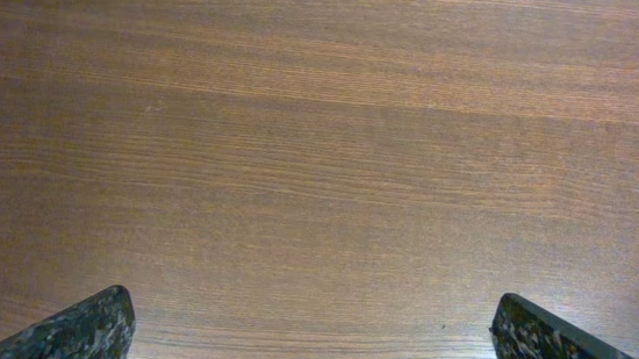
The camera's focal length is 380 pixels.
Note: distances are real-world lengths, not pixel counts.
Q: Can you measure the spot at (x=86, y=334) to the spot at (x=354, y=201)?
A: ~0.334 m
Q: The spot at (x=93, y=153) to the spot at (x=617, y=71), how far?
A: Just about 0.577 m.
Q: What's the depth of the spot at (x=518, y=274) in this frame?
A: Approximately 0.390 m.
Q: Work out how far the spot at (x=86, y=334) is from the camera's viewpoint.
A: About 0.074 m.
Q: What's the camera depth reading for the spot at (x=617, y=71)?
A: It's 0.406 m away.
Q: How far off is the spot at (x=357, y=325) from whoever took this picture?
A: The spot at (x=357, y=325) sits about 0.388 m away.
